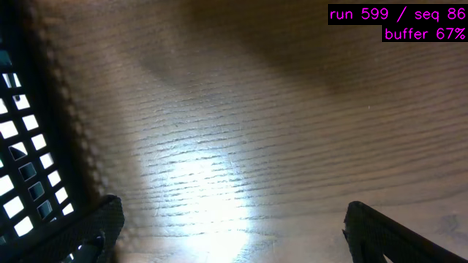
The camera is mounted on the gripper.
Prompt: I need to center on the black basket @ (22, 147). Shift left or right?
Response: left

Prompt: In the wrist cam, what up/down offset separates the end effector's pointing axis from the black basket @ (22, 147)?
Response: up: 0.8 cm

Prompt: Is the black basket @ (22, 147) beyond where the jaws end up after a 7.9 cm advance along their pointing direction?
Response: no

